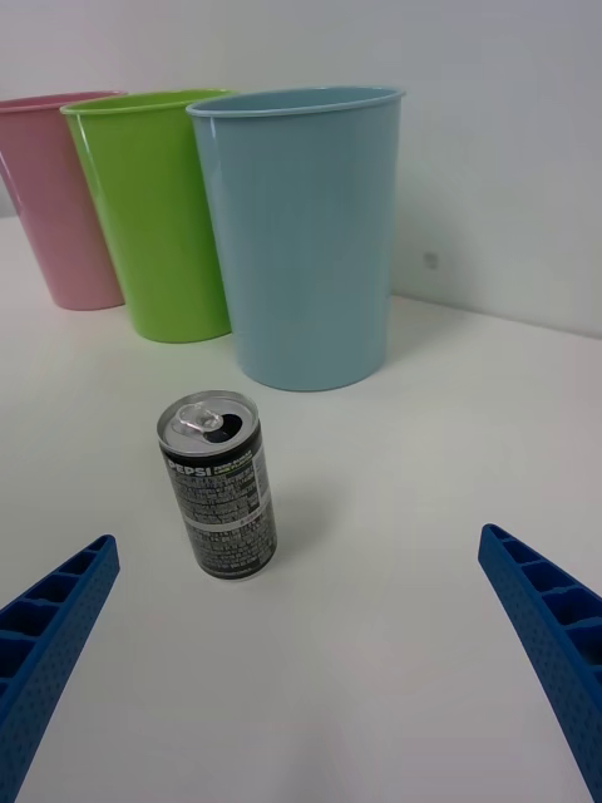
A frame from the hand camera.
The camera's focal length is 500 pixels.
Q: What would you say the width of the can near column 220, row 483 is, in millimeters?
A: 49 millimeters
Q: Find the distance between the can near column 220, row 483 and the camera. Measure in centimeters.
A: 24.3 centimeters
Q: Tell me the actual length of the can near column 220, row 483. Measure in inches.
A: 4.4 inches
